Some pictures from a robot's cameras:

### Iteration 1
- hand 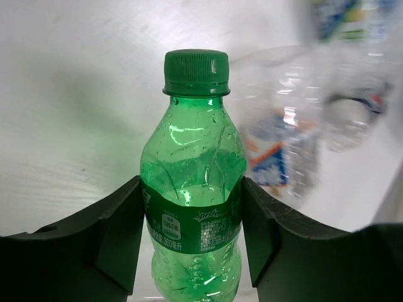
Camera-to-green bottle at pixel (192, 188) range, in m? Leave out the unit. 0.111
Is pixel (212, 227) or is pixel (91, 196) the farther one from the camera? pixel (91, 196)
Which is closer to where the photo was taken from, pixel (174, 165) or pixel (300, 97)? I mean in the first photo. pixel (174, 165)
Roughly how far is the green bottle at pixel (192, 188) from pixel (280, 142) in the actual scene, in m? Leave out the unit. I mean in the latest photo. 0.145

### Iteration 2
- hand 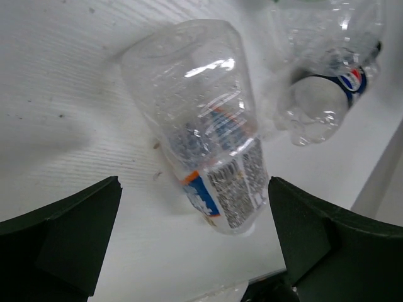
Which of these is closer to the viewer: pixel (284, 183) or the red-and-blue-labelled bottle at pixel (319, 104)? pixel (284, 183)
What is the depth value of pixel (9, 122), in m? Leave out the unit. 0.134

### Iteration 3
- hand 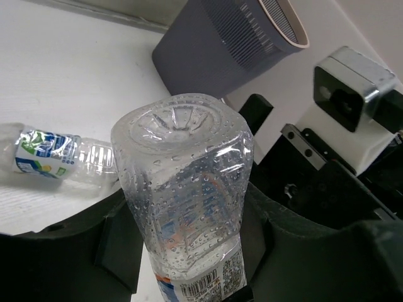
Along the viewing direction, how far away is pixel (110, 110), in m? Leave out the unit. 0.491

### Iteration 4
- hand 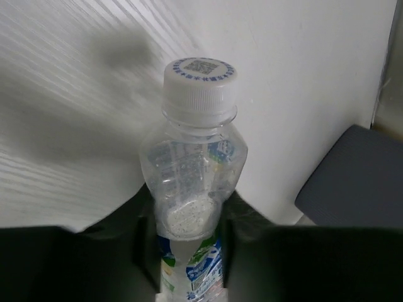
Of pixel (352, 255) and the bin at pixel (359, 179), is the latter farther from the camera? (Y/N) Y

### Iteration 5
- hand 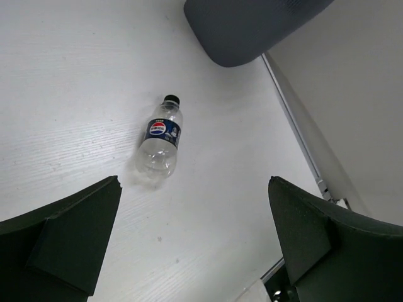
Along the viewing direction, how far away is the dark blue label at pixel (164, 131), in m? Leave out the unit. 0.387
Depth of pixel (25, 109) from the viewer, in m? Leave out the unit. 0.339
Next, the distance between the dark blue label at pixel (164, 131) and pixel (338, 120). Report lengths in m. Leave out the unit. 0.527
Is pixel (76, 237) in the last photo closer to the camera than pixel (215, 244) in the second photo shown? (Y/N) Y
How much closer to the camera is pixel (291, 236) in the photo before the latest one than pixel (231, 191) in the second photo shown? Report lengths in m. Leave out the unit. 0.127
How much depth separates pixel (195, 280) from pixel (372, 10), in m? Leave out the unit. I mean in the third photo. 0.478
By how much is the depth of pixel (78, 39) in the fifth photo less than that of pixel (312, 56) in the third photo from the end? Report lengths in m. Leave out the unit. 0.278
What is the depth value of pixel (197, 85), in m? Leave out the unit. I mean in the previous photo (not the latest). 0.089
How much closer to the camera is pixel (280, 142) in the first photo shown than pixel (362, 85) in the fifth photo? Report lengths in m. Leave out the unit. 0.384
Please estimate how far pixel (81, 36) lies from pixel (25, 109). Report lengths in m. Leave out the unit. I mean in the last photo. 0.164
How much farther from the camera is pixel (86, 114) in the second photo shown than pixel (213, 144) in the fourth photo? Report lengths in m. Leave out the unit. 0.052
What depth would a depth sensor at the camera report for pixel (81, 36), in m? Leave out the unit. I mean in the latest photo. 0.417
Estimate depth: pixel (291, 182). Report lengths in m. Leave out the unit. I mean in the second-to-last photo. 0.393
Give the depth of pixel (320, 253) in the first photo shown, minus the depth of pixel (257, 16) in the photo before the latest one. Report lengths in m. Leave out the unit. -0.101
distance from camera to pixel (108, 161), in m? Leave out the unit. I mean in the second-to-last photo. 0.137
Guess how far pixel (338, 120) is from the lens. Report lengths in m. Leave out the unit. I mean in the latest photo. 0.677
